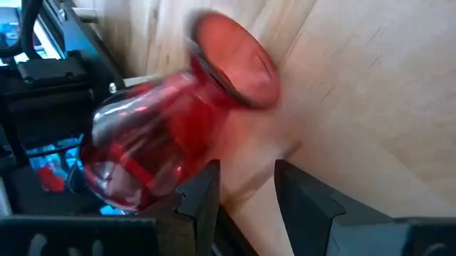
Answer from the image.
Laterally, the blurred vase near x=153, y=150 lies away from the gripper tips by 4.6 centimeters to the left.
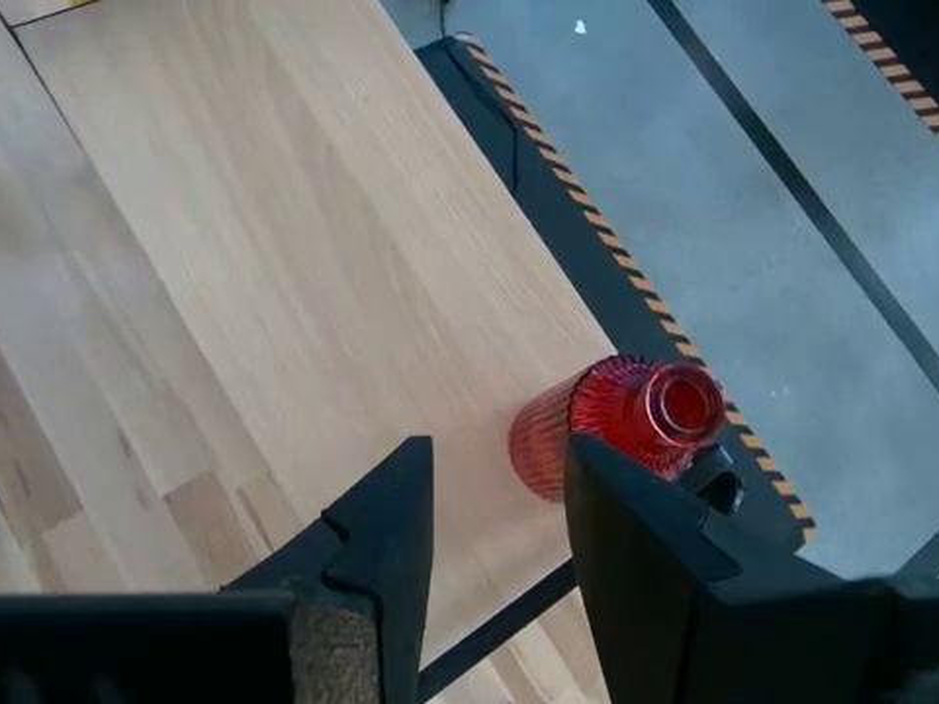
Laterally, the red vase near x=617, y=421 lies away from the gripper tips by 5.6 centimeters to the right.
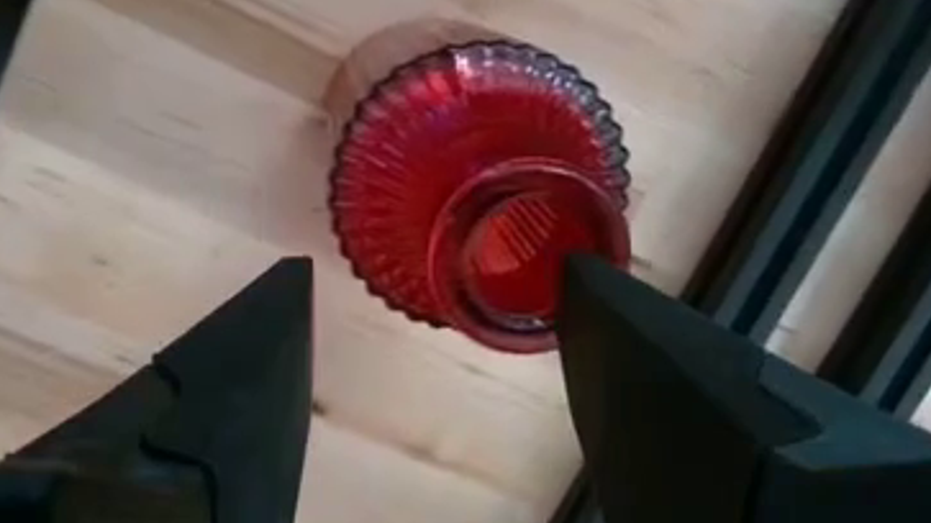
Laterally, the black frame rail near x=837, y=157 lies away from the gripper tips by 12.9 centimeters to the right.
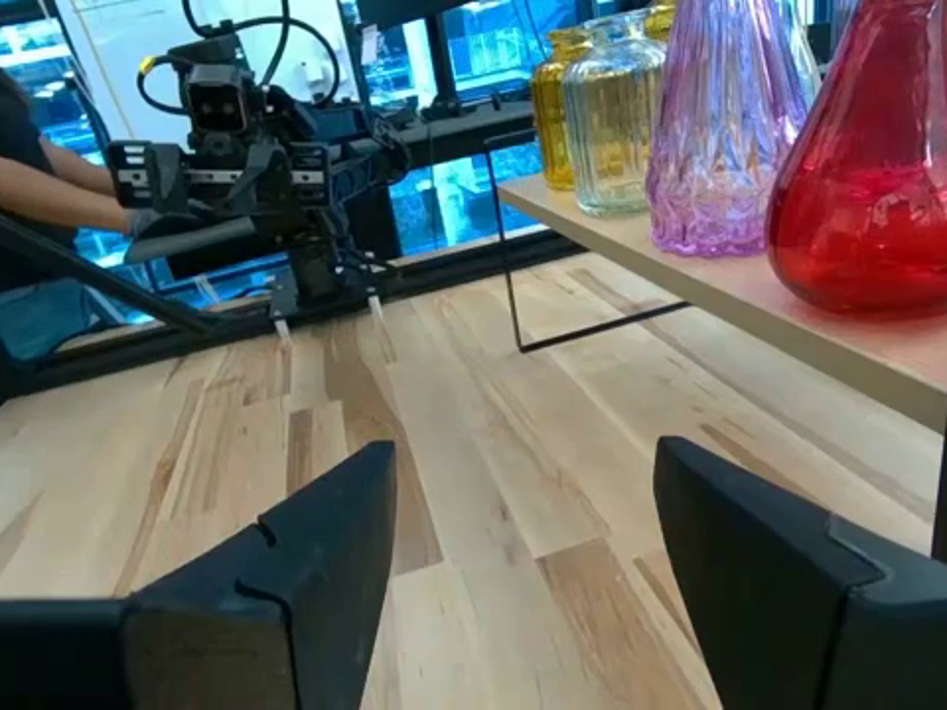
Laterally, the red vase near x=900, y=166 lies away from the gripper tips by 10.4 centimeters to the right.
